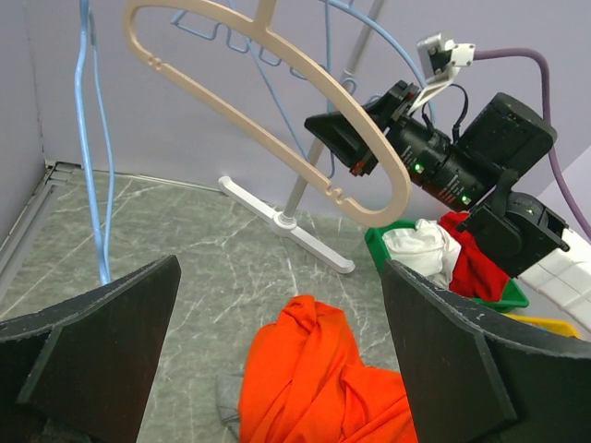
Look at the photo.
Estimate from the photo: is the orange cloth seen at [310, 391] more than 20 centimeters from the gripper's fingertips in a straight line? -> yes
Would a straight-line move of 100 centimeters from the gripper's fingertips be enough to reach the grey garment seen at [228, 385]? -> yes
